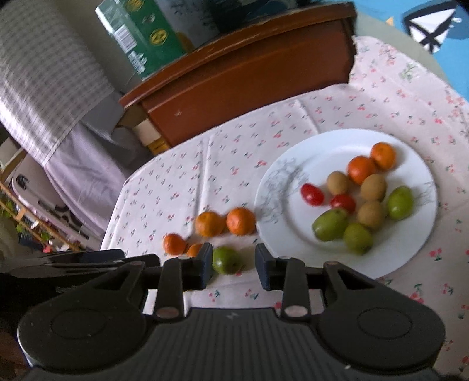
- Which side of the image should the green fruit at 329,226 move toward to become horizontally centred?
- left
- Left or right: which way does the green carton at 137,24 travel to reach the white plate at 285,219 in this shot?
- right
- The gripper's maximum opening is 0.064 metres. Is the orange at 240,220 narrow enough to go between the fingers?
- yep
